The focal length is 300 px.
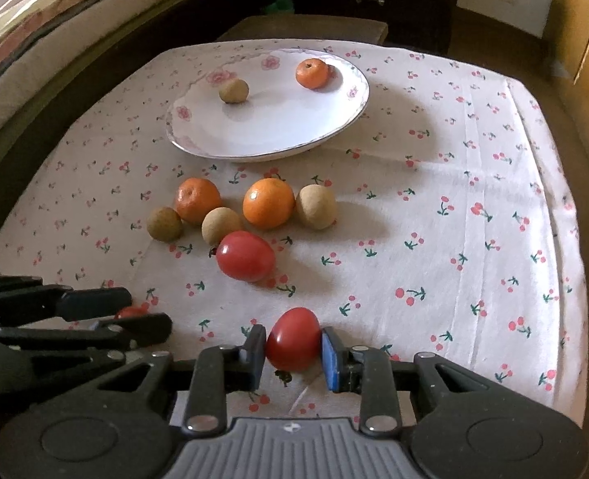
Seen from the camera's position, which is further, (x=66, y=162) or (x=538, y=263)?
(x=66, y=162)

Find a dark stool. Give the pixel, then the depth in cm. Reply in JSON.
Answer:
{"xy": [305, 24], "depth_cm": 43.6}

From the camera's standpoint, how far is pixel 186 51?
41.8 cm

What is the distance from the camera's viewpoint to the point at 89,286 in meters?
0.204

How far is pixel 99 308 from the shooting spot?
161mm

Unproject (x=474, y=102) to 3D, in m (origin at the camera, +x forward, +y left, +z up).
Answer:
(0.266, -0.196, 0.154)

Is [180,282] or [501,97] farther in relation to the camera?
[501,97]

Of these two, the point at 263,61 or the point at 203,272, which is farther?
the point at 263,61

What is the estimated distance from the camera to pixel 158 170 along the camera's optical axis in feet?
0.851

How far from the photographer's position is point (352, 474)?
0.131 ft

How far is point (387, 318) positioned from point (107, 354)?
150mm

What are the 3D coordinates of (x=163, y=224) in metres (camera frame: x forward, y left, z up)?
(0.206, 0.094, 0.012)

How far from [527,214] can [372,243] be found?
5.36 inches

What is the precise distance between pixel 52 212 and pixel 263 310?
10.49 inches

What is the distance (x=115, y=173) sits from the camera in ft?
0.878

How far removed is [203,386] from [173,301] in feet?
0.452

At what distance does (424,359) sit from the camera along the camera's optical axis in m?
0.085

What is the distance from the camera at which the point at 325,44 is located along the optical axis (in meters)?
0.349
